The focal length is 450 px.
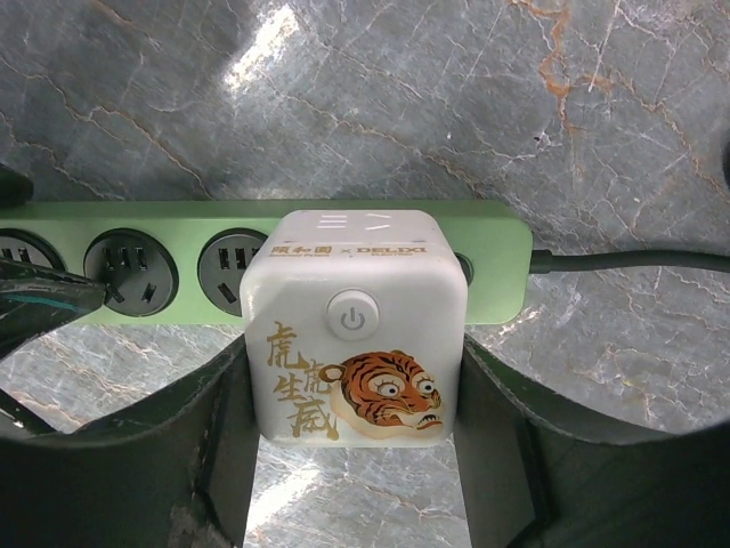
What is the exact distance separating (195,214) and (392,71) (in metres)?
0.094

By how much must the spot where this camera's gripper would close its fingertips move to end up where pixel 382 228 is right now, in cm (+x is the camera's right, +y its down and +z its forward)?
(0.8, -3.4, -1.8)

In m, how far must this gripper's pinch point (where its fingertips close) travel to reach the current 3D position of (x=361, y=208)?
0.063

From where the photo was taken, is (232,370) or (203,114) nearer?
(232,370)

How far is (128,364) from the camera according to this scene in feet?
0.735

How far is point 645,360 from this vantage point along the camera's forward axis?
0.723ft

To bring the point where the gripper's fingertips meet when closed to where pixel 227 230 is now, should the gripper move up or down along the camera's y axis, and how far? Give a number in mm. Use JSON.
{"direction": "up", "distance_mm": 38}

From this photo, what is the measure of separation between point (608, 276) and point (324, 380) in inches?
6.08

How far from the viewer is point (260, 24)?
168 mm

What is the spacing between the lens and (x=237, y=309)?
17.7 centimetres

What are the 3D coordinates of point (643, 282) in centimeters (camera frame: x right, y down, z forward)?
(13.0, 0.4, 20.5)

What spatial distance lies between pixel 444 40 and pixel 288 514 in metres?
0.167

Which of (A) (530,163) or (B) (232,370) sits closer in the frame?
(B) (232,370)

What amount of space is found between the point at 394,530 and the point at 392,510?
0.016 m

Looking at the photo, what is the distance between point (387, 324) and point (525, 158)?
115mm

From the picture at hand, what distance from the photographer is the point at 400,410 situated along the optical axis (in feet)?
0.334

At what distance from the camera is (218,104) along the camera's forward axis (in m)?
0.179

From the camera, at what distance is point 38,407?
23.4cm

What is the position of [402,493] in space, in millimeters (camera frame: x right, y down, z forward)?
(22, 124, 252)

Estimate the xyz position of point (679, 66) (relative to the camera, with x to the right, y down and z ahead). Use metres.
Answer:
(0.123, -0.081, 0.172)

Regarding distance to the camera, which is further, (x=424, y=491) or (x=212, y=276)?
(x=212, y=276)

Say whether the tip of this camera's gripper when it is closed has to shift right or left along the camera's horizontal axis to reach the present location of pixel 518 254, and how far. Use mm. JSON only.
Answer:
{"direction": "right", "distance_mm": 62}

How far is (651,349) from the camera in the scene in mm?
218

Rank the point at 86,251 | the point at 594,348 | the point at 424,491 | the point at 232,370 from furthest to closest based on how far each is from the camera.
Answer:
the point at 594,348
the point at 86,251
the point at 232,370
the point at 424,491

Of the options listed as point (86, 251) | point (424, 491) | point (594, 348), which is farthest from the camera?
point (594, 348)

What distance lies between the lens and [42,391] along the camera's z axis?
0.231 meters

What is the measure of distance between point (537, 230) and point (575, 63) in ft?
0.221
